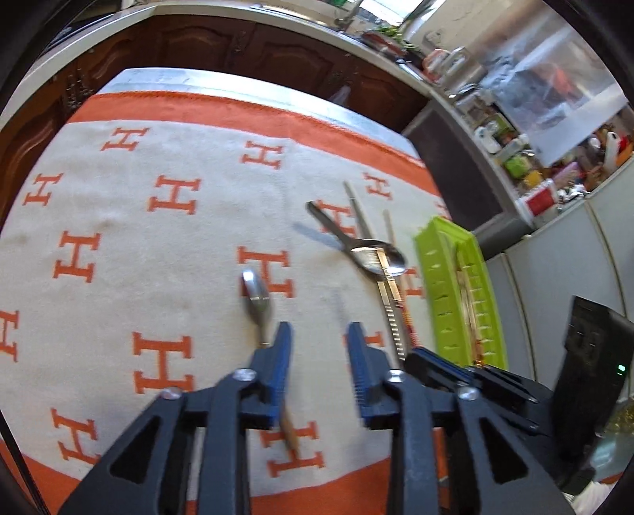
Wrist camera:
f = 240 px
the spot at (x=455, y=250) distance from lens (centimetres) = 34.5
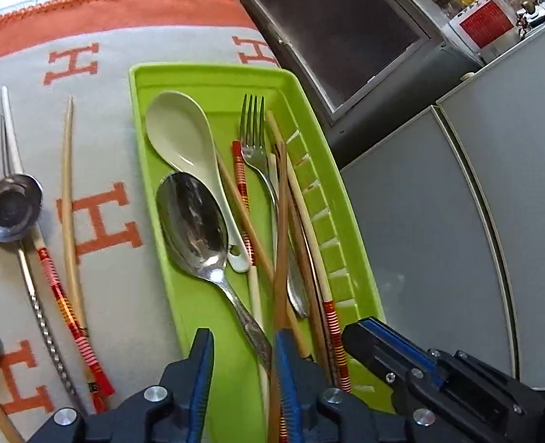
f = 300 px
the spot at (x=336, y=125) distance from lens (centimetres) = 64.3
